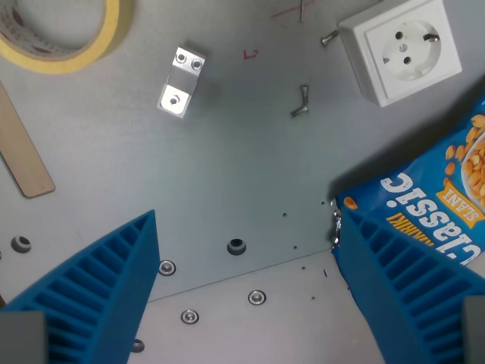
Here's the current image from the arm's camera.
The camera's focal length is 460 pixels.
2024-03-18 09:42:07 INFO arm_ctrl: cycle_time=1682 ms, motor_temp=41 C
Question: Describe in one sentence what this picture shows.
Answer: A gripper's view looks down on a grey surface with various items scattered around its edges and a mostly clear middle.

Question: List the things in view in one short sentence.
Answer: There is a roll of yellow tape, a small metal bracket, a wooden strip, a white power socket, a blue snack bag, some small screws or bolts, and dark gripper fingers.

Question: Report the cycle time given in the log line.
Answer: 1682 ms

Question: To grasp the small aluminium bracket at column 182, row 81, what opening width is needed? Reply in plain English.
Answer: It's about 0.022 m across.

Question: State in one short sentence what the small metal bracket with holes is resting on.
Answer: The small metal bracket is on the grey table surface.

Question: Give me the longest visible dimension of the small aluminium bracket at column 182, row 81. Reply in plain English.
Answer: It measures roughly 0.052 m.

